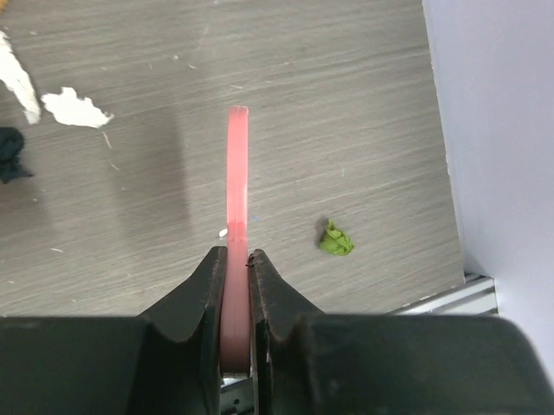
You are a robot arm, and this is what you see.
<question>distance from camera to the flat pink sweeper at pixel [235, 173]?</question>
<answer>The depth is 163 millimetres.</answer>
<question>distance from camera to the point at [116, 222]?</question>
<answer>The depth is 349 millimetres.</answer>
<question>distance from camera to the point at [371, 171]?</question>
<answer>The depth is 442 millimetres.</answer>
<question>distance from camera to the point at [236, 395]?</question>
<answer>The depth is 398 millimetres.</answer>
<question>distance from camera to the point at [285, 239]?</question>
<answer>The depth is 411 millimetres.</answer>
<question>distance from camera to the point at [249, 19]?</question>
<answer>The depth is 380 millimetres.</answer>
